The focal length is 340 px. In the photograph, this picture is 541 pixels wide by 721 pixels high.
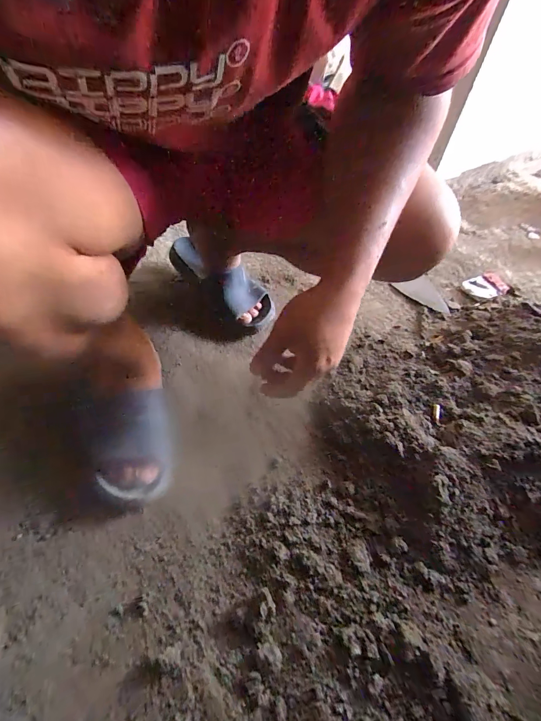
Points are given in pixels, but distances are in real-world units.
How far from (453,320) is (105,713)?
810 millimetres

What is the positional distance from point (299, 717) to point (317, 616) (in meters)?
0.088

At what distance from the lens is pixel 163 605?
41.6cm

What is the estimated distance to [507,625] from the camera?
0.427 m

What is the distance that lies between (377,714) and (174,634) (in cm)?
23.3

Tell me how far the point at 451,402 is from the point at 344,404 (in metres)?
0.173

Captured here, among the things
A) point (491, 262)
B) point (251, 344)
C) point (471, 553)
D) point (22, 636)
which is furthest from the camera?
point (491, 262)

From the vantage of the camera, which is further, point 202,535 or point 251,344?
point 251,344

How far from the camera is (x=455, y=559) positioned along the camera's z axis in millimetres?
446

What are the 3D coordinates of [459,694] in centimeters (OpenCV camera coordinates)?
(19.9, 35.1, 35.9)

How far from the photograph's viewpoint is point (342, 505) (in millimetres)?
492

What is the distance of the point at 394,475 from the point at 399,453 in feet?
0.111

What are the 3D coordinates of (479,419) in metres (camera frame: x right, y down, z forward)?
(0.327, 0.093, 0.535)

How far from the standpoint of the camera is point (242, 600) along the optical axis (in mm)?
420

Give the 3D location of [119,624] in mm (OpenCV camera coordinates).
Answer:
(-179, 313, 404)

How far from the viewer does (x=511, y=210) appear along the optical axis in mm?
1072

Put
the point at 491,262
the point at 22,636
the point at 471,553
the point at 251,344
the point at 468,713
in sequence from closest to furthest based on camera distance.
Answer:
the point at 468,713, the point at 22,636, the point at 471,553, the point at 251,344, the point at 491,262

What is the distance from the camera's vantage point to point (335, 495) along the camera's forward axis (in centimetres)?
50.0

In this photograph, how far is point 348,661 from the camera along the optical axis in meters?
0.383

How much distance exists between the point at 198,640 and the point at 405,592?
256 millimetres

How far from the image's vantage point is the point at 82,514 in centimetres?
46.6

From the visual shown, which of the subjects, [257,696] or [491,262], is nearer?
[257,696]
